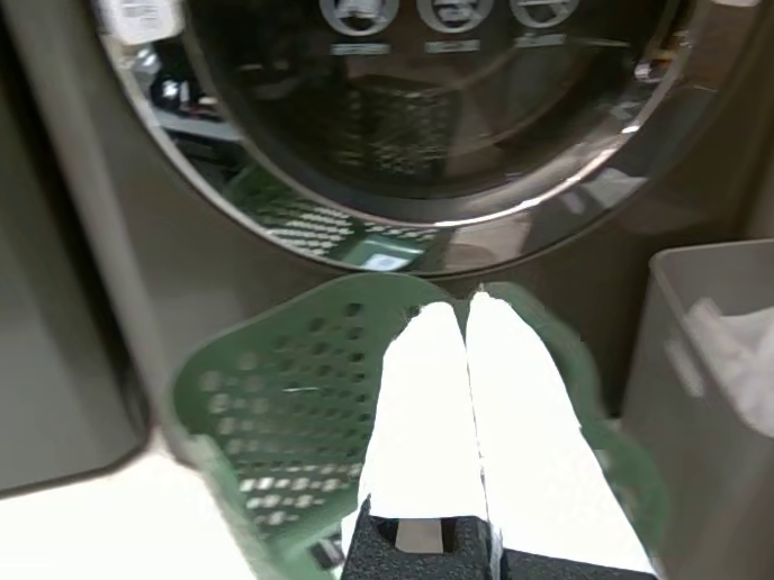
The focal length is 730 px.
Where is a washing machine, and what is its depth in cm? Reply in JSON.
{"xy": [468, 116], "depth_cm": 63.0}
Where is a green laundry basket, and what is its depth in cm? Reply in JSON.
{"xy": [278, 386], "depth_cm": 72.9}
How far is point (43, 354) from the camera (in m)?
0.760
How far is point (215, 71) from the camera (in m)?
0.560
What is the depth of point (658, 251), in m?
0.787
